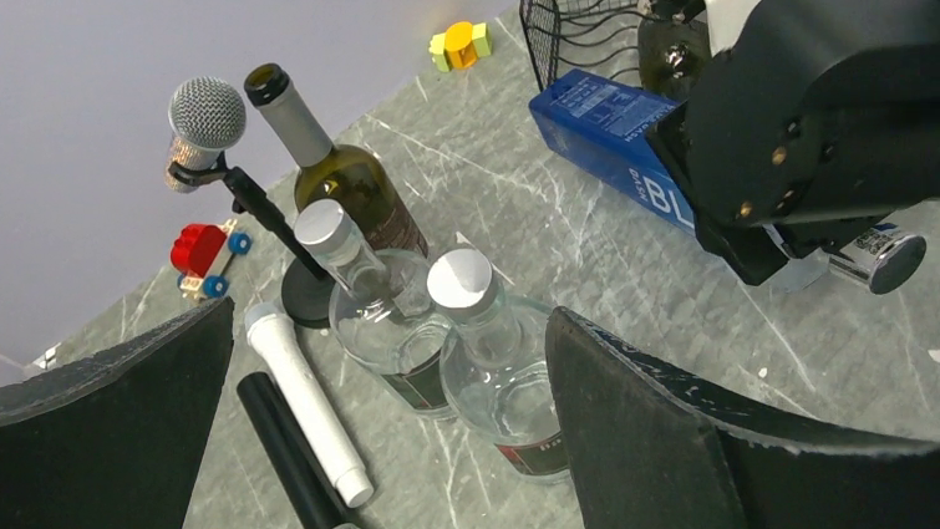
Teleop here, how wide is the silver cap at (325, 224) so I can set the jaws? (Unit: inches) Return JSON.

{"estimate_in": 1.2}

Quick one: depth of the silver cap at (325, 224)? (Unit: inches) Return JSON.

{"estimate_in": 12.5}

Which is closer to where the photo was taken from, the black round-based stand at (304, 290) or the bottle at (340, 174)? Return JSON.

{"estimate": "bottle"}

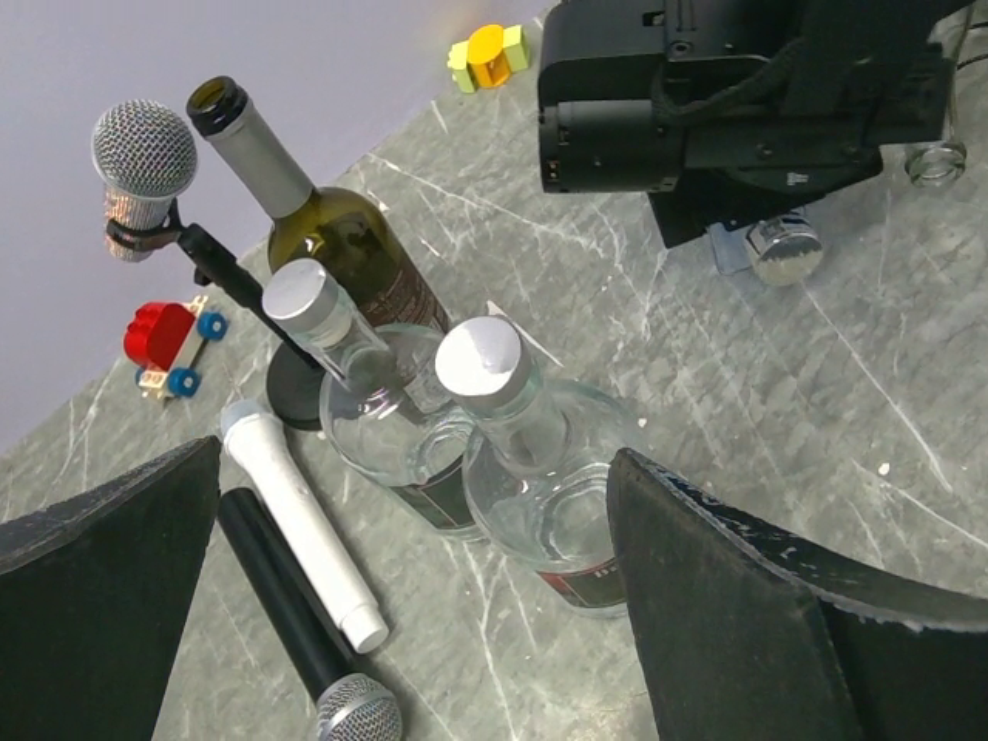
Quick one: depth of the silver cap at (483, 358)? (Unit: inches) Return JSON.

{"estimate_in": 9.3}

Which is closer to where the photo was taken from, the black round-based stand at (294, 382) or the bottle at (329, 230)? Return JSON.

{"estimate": "bottle"}

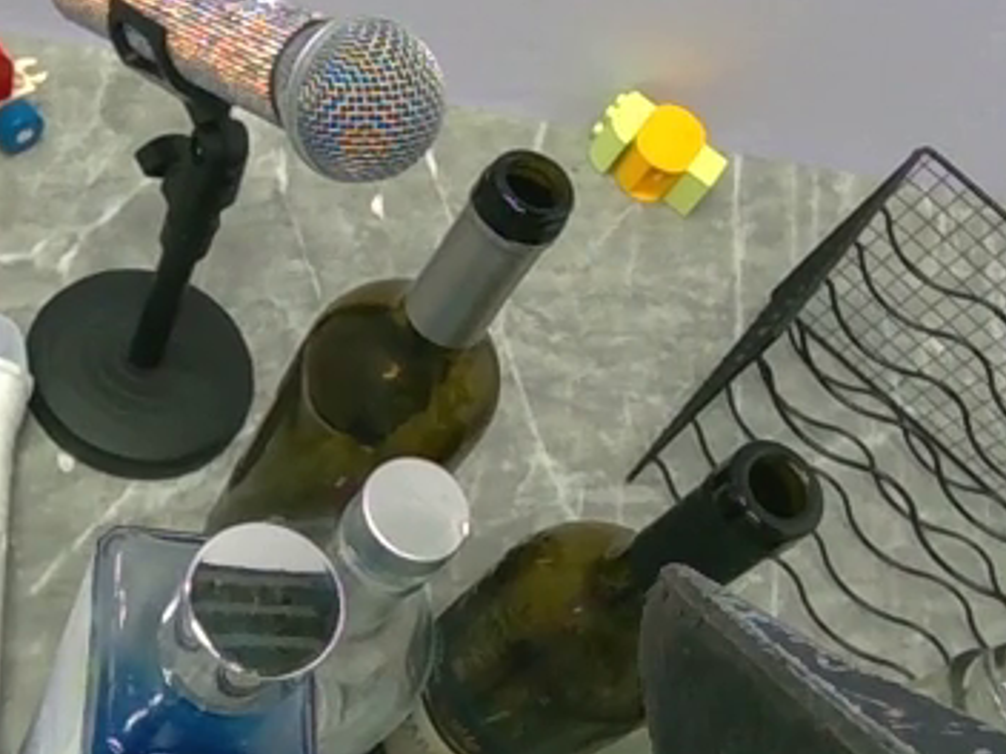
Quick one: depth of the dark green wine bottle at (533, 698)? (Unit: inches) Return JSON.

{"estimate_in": 16.2}

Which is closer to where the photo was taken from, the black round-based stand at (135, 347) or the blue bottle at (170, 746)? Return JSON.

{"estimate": "blue bottle"}

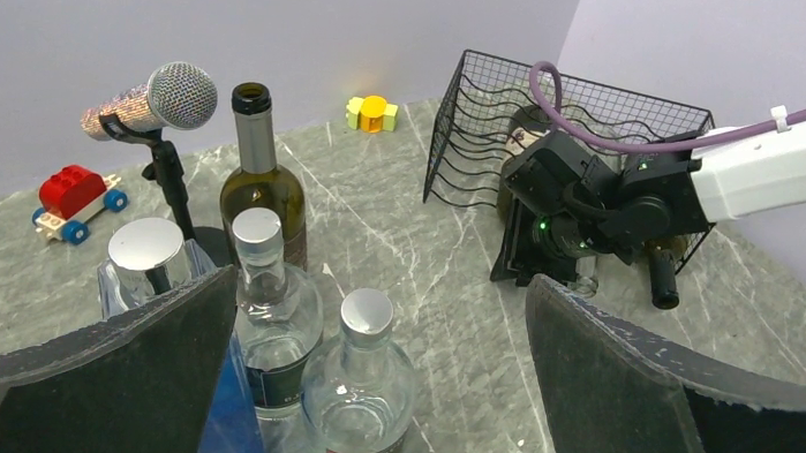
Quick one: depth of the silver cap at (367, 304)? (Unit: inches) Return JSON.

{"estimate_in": 12.2}

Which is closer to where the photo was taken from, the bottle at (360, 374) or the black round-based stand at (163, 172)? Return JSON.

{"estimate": "bottle"}

